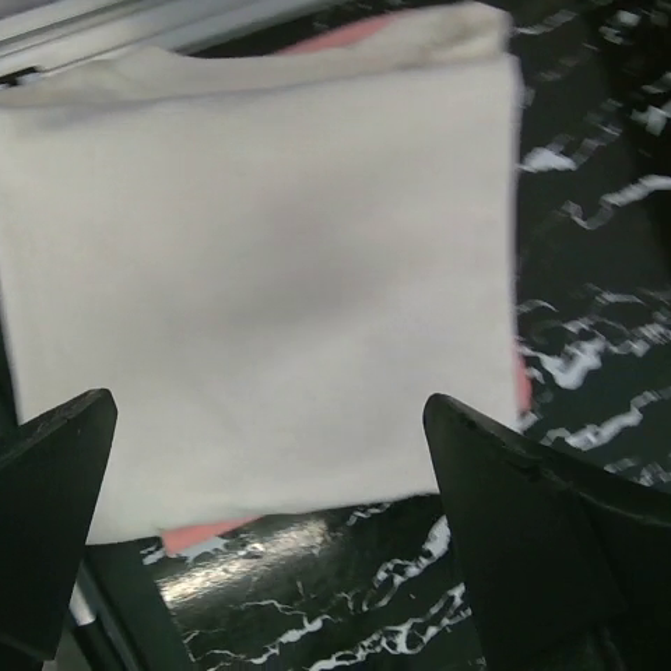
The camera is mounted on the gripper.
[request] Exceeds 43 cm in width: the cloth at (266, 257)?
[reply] No.
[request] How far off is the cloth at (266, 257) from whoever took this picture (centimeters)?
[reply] Approximately 27.2 cm.
